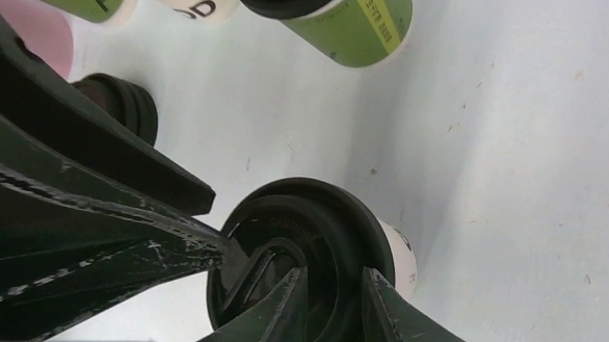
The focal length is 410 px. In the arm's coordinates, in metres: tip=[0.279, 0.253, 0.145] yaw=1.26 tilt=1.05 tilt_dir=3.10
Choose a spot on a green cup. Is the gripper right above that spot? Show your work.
Green cup: pixel (347, 36)
Going straight down, the gripper lands at: (338, 277)
Offset right in the image ≈ -0.021 m (measured parallel to the ground, though from here the point appears right of the landing spot)
Offset up in the image ≈ 0.134 m
Image right, in the arm's axes = (cos(yaw), sin(yaw)) = (cos(1.26), sin(1.26)) = (0.306, 0.952)
Image up, in the arm's axes = (-sin(yaw), cos(yaw)) = (-0.952, 0.306)
Move = offset right * image right + offset up * image up = -0.021 * (0.306, 0.952) + 0.134 * (-0.952, 0.306) = (-0.134, 0.021) m
Goal = tip + move = (0.279, 0.253) + (-0.134, 0.021) = (0.145, 0.274) m
Length of the move = sqrt((-0.134)^2 + 0.021^2) = 0.136 m
Lined up (within 0.02 m)? 0.136 >= 0.02, so no
